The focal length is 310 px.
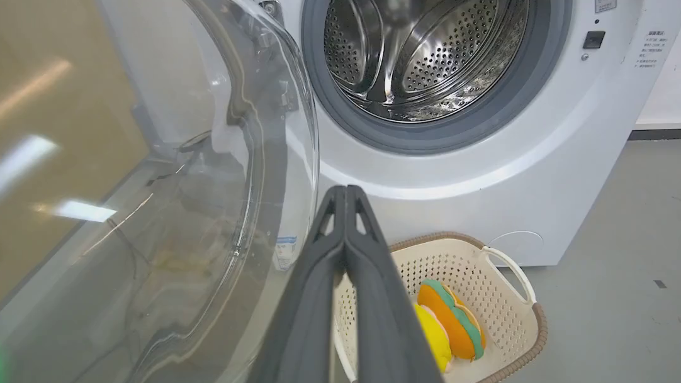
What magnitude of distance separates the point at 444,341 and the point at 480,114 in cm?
36.4

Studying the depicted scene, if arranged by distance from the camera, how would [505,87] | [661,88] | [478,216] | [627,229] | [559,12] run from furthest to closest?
[661,88] > [627,229] > [478,216] > [505,87] > [559,12]

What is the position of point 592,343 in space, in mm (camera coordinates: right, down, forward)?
(452, 275, 530)

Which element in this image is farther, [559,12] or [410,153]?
[410,153]

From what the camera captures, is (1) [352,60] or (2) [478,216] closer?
(2) [478,216]

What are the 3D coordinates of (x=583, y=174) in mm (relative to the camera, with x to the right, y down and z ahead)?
(390, -27, 470)

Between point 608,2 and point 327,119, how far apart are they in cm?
38.2

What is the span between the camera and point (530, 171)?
0.471 meters

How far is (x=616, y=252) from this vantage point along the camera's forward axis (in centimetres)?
66.5

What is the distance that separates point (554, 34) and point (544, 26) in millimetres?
16

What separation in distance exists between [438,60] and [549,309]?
586mm

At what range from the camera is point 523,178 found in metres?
0.482

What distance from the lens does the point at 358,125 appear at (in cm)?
46.1

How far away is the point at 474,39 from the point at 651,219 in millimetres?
644

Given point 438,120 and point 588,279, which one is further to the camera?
point 588,279

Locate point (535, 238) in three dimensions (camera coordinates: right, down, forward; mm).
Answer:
(373, 91, 573)

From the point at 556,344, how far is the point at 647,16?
0.530 metres

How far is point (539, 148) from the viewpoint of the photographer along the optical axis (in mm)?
457

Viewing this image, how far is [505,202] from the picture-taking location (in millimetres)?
516

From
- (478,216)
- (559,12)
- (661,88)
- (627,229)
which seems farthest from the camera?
(661,88)

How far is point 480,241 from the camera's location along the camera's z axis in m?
0.582

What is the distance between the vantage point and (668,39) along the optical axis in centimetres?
33.2

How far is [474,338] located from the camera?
48.5 centimetres
